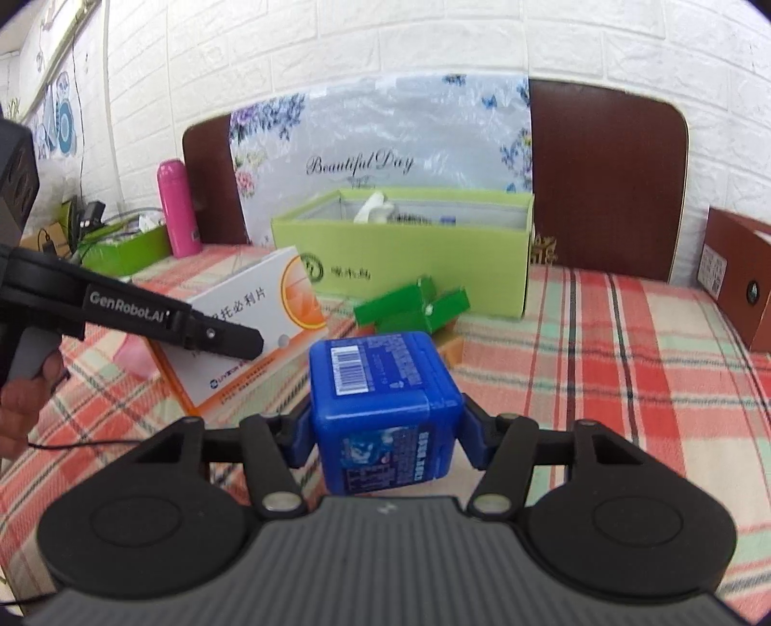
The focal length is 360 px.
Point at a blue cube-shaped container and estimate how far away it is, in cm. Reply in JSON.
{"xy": [383, 405], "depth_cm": 11.0}
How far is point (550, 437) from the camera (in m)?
0.085
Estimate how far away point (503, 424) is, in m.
0.095
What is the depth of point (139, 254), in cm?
57.5
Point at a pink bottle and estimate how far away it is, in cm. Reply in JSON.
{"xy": [177, 210], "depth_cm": 58.9}
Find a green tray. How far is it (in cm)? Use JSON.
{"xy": [128, 248], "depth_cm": 54.7}
